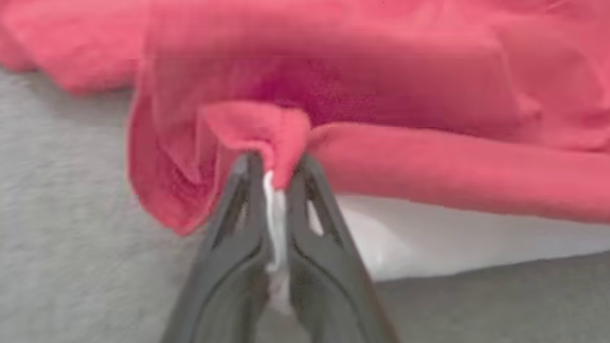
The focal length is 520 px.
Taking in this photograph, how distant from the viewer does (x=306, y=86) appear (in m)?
0.147

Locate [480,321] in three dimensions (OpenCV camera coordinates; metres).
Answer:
(0.055, 0.047, 0.173)

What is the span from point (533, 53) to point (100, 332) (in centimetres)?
18.5

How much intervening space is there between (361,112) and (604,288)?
0.114 meters

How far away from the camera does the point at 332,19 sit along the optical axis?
0.138 m

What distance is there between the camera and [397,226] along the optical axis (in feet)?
0.463

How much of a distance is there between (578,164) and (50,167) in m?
0.164

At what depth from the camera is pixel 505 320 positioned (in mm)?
176

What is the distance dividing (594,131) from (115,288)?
0.627 feet

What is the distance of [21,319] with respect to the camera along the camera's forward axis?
134 mm

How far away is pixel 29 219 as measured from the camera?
5.90 inches

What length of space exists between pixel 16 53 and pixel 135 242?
89 mm

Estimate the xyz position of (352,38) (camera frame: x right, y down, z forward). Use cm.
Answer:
(1.3, -3.6, 14.0)

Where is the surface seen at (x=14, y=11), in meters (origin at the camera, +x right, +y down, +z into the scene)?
(-0.106, -0.058, 0.178)

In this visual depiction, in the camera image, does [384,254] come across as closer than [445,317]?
Yes

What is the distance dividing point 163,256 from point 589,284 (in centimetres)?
15.0

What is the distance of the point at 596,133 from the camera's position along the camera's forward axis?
214 mm

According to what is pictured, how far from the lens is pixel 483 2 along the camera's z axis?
232 mm

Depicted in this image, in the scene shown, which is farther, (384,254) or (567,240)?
(567,240)

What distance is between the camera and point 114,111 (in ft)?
0.599

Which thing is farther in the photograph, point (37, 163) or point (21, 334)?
point (37, 163)
